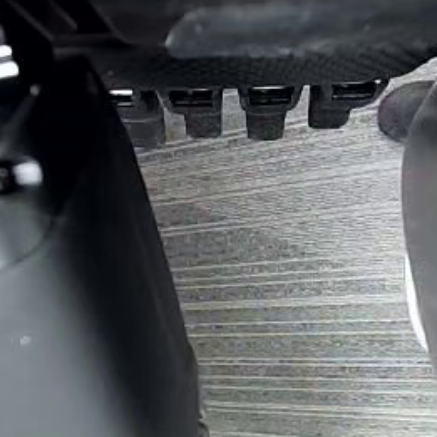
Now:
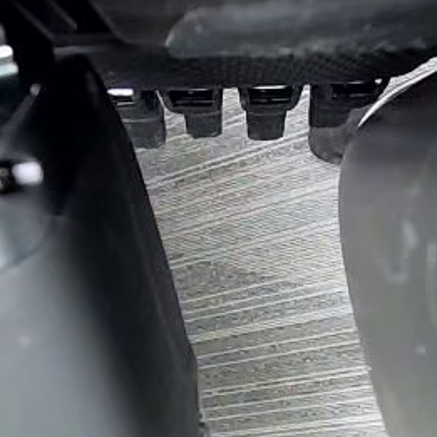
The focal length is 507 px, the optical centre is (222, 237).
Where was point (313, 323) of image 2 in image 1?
[350, 308]
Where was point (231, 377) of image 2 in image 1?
[255, 349]
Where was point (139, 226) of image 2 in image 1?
on the gripper
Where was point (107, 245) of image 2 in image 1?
on the gripper
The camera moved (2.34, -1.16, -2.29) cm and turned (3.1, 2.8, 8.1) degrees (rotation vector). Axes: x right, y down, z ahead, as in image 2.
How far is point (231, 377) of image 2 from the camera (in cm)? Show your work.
In image 1: (255, 349)
Lens distortion: small
Corrected for the turn = (255, 349) rotated by (-3.1, -2.8, -8.1) degrees = (248, 374)
Parallax in x = 248 - 231 = 17 px
Pixels from centre = 248 - 222 = 26 px
Depth = (focal length * move right - pixels from centre * move ahead) / parallax = (507 * 2.34 - 26 * (-2.29)) / 17 = (1186.38 - (-59.54)) / 17 = 1245.92 / 17 = 73.3 cm
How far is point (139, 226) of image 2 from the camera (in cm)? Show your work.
In image 1: it moves with the camera, so can't triangulate
Depth by eye: about 8.6 cm
